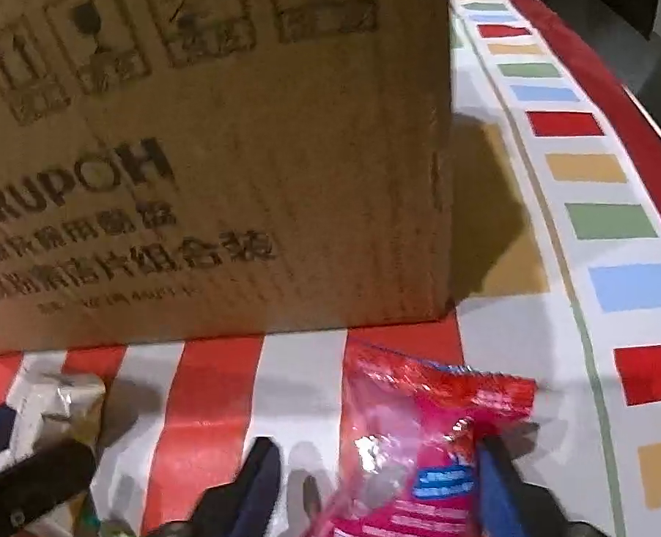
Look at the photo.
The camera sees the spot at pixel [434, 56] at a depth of 3.0in.
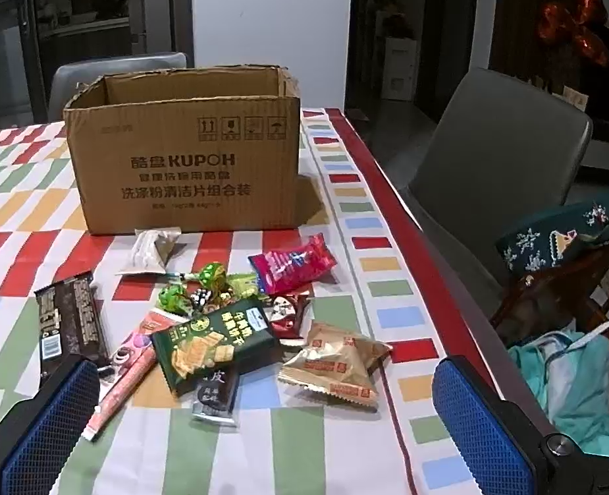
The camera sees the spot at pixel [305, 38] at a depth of 55.2in.
